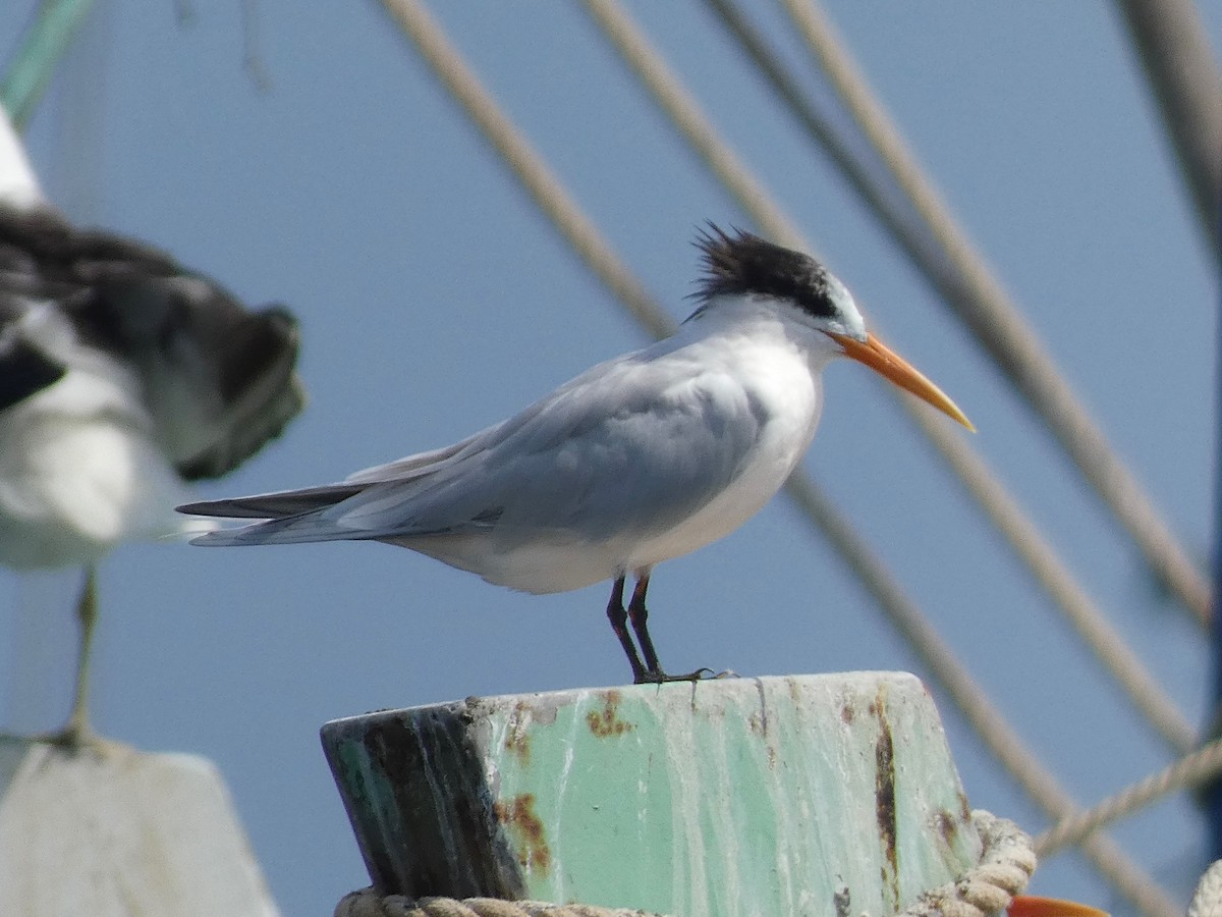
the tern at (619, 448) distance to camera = 40 inches
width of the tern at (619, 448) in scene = 5 inches
